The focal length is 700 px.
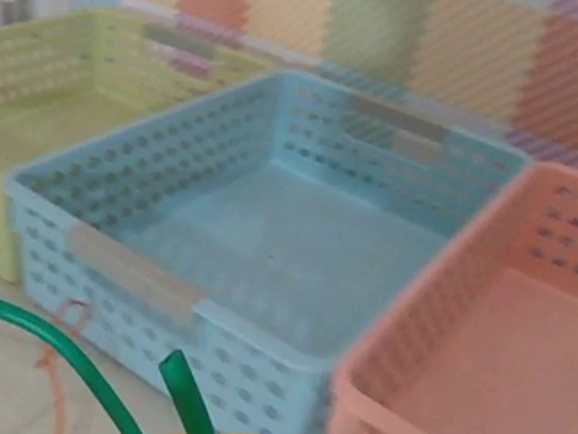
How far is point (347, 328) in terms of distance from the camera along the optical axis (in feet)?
1.410

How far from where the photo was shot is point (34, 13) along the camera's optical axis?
33.11 inches

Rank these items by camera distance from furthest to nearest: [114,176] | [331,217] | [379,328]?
[331,217] > [114,176] > [379,328]

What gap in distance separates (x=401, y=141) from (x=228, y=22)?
239mm

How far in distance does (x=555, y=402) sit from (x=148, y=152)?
285 mm

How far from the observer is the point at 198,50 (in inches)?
24.10

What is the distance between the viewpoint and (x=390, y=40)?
59.0 centimetres

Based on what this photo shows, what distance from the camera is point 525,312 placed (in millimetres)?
473

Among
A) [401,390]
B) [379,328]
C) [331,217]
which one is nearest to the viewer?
[379,328]

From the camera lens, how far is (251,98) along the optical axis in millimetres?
543

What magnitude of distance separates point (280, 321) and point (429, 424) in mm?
103

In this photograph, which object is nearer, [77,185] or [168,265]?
[77,185]

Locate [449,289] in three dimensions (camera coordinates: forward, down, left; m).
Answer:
(0.386, 0.038, -0.084)

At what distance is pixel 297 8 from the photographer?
62.7 cm

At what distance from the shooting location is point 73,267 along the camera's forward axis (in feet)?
1.164

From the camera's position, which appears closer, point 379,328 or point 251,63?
point 379,328

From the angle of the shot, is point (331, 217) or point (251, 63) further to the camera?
point (251, 63)

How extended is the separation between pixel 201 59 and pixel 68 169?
9.72 inches

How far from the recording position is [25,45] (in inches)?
23.31

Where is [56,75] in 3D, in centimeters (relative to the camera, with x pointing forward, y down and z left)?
(63.5, -13.3, 21.9)

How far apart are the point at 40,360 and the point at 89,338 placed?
29 millimetres

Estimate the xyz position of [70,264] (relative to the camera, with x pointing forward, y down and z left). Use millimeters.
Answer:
(357, 25, 115)

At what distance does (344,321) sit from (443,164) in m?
0.157
